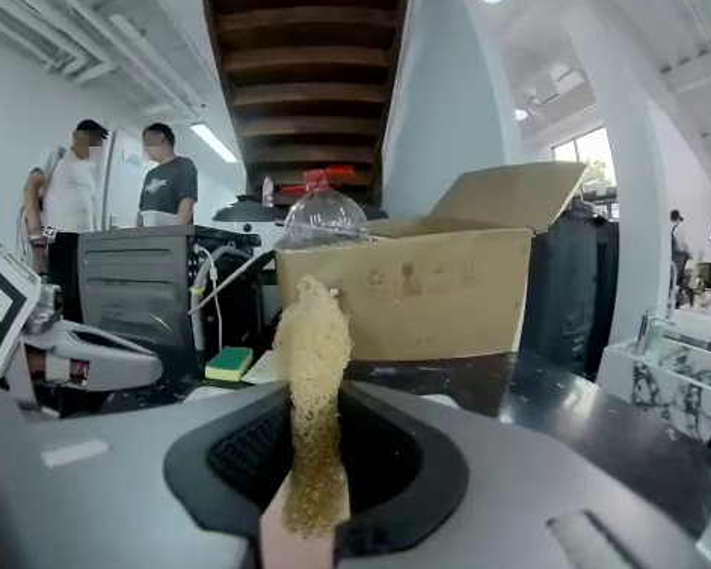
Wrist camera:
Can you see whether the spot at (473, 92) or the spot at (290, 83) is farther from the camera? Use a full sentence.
When the spot at (473, 92) and the spot at (290, 83) are compared by camera distance, the farther is the spot at (290, 83).
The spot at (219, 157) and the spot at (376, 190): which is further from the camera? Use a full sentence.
Comparing the spot at (219, 157) with the spot at (376, 190), the object at greater depth is the spot at (219, 157).
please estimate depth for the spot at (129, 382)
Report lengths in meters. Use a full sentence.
The z-distance from the camera to the spot at (129, 382) is 0.13 m.
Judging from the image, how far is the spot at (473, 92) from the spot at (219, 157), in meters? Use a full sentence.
The distance of the spot at (473, 92) from the spot at (219, 157) is about 3.61 m.
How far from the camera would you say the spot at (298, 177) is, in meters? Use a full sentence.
The camera is separated from the spot at (298, 177) by 2.01 m.
